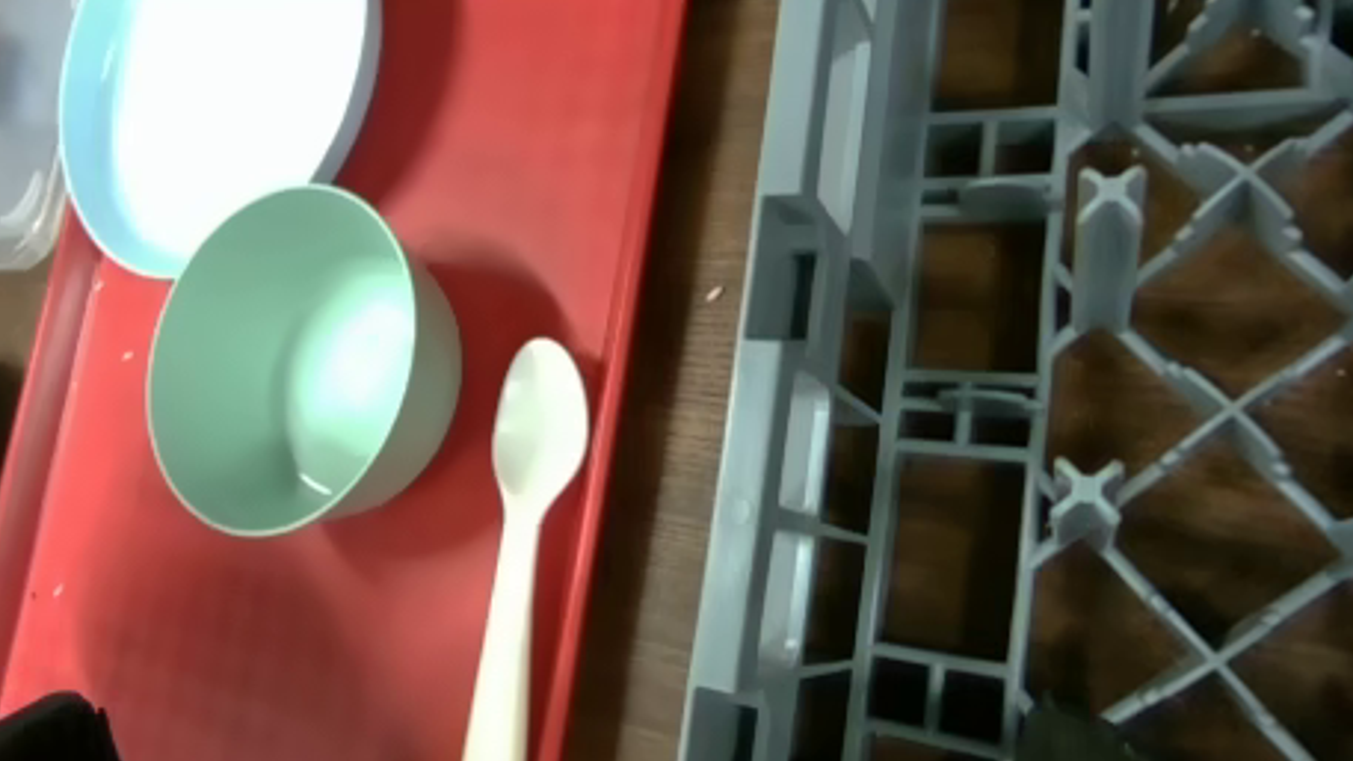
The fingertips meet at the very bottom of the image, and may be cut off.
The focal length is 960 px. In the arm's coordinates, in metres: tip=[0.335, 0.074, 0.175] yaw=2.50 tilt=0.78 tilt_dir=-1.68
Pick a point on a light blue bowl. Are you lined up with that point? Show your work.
Light blue bowl: pixel (208, 116)
Going straight down, the gripper lands at: (860, 664)
Offset right in the picture ≈ -0.269 m
Offset up in the picture ≈ 0.225 m
Picture right, in the arm's axes = (cos(yaw), sin(yaw)) = (cos(2.50), sin(2.50)) = (-0.801, 0.598)
Picture up, in the arm's axes = (-sin(yaw), cos(yaw)) = (-0.598, -0.801)
Move = offset right × picture right + offset up × picture up = -0.269 × (-0.801, 0.598) + 0.225 × (-0.598, -0.801) = (0.081, -0.341) m
Target = tip + move = (0.335, 0.074) + (0.081, -0.341) = (0.416, -0.267) m
Distance to move = √(0.081² + (-0.341)²) = 0.350 m
Lined up (within 0.02 m)? 0.350 ≥ 0.02, so no
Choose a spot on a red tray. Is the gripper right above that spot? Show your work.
Red tray: pixel (267, 655)
Going straight down, the gripper lands at: (860, 664)
Offset right in the picture ≈ -0.218 m
Offset up in the picture ≈ -0.004 m
Picture right, in the arm's axes = (cos(yaw), sin(yaw)) = (cos(2.50), sin(2.50)) = (-0.801, 0.598)
Picture up, in the arm's axes = (-sin(yaw), cos(yaw)) = (-0.598, -0.801)
Move = offset right × picture right + offset up × picture up = -0.218 × (-0.801, 0.598) + (-0.004) × (-0.598, -0.801) = (0.177, -0.127) m
Target = tip + move = (0.335, 0.074) + (0.177, -0.127) = (0.512, -0.053) m
Distance to move = √(0.177² + (-0.127)²) = 0.218 m
Lined up (within 0.02 m)? 0.218 ≥ 0.02, so no
